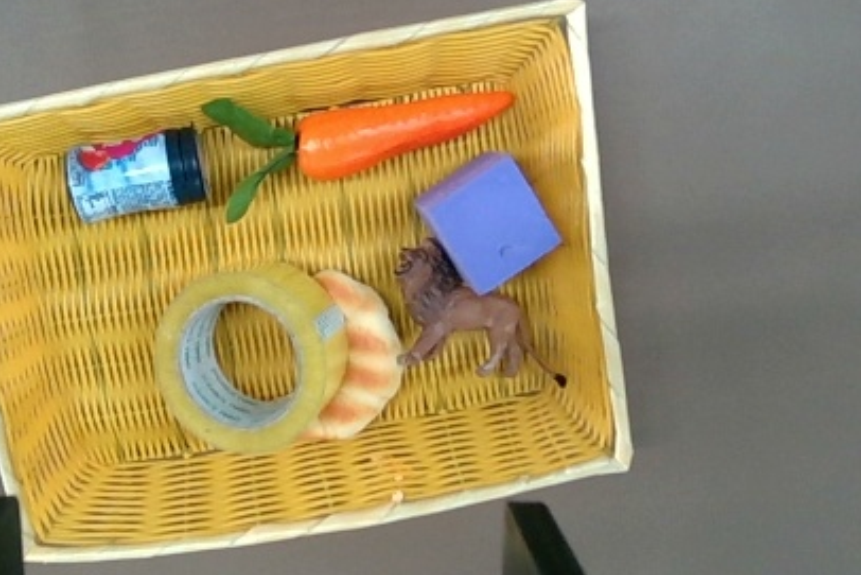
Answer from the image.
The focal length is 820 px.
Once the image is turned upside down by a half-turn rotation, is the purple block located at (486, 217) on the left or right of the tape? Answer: Left
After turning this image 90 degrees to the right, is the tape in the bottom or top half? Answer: Top
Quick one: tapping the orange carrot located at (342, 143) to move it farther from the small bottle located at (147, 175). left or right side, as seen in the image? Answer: Left
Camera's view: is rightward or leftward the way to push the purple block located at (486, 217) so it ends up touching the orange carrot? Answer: Leftward
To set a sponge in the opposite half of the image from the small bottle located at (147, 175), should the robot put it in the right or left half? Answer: Right
